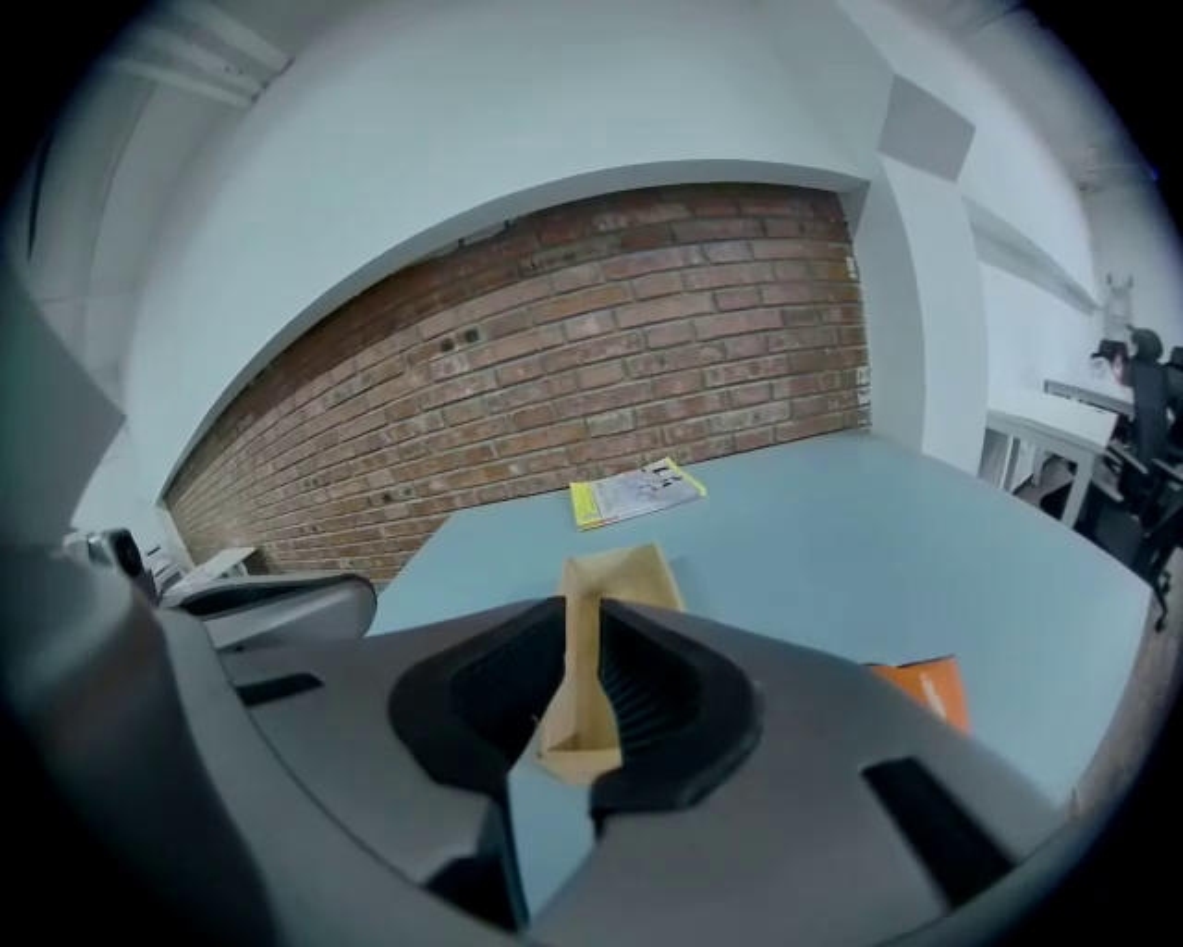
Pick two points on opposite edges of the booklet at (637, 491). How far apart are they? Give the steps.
Physical size ≈ 26.0 cm
Opposite edges: (574, 508), (690, 477)
Size in pixels = √((690 - 574)² + (508 - 477)²) = 120 px
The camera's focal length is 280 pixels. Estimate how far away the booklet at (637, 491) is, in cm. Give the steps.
Distance from the camera = focal length · physical size / size in pixels = 280 · 26.0 / 120 = 60.7 cm
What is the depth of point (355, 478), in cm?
77.1
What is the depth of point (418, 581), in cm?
47.4
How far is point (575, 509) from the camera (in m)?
0.57
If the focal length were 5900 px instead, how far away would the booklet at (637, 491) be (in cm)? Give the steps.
Distance from the camera = focal length · physical size / size in pixels = 5900 · 26.0 / 120 = 1278.3 cm
